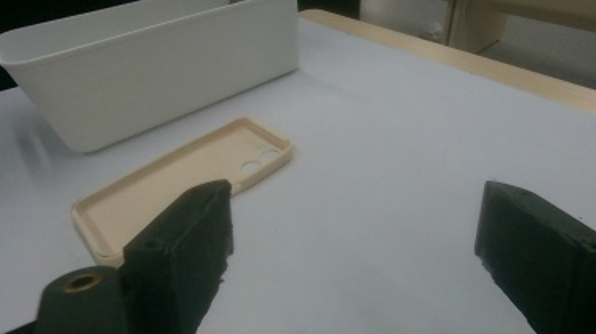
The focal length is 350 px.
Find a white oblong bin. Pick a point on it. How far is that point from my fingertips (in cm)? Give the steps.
Where the fingertips would meet: at (351, 197), depth ≈ 11.2 cm
White oblong bin: at (115, 69), depth ≈ 29.9 cm
Forward = object depth − fingertip depth = 29.9 − 11.2 = 18.7 cm
Right of the fingertips ≈ -18.9 cm
Down from the fingertips ≈ -10.0 cm
Total distance = √(forward² + right² + down²) = √(18.7² + (-18.9)² + (-10.0)²) = 28.4 cm
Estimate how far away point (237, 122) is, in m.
0.339
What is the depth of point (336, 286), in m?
0.212
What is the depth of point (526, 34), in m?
2.160
